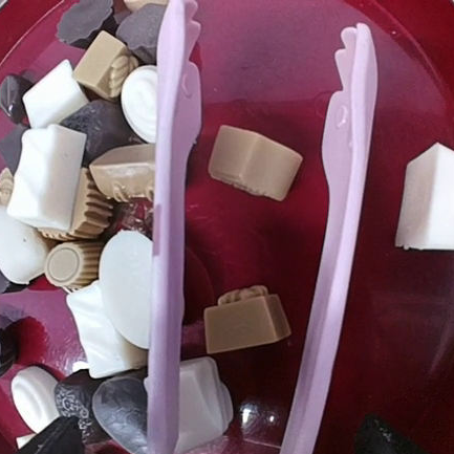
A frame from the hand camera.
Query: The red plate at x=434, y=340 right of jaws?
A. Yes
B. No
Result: A. Yes
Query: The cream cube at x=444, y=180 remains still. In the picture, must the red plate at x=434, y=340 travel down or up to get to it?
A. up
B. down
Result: A. up
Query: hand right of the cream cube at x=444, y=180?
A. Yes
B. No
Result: B. No
